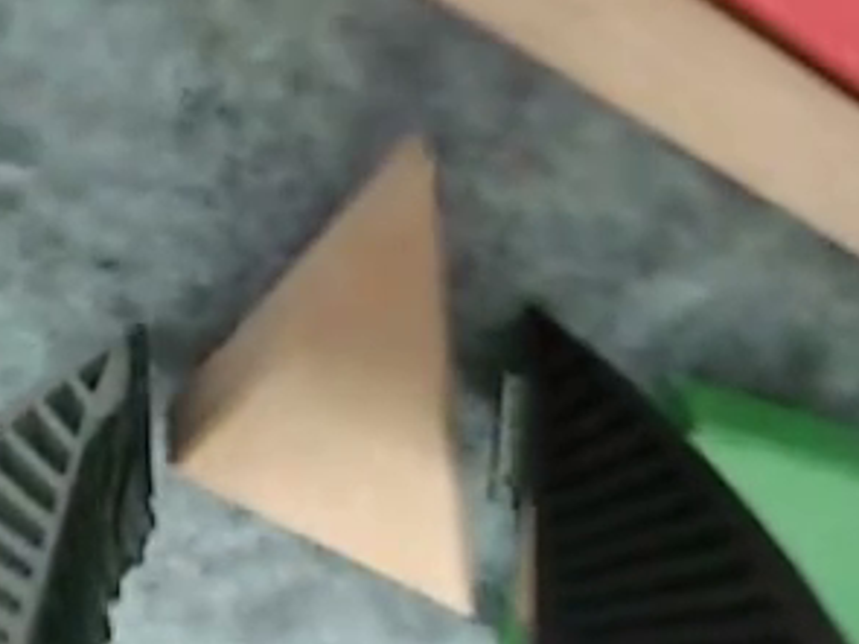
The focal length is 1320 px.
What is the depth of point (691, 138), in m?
0.110
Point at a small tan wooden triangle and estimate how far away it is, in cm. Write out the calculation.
Position in the image: (313, 423)
Edges: (183, 399), (449, 374)
Size in the image = √((449 - 183)² + (399 - 374)²) = 267 px
Physical size ≈ 2.6 cm
Depth = focal length × physical size / size in the image = 1320 × 2.6 / 267 = 12.9 cm
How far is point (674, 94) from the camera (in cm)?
10.7
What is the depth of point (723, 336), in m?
0.131
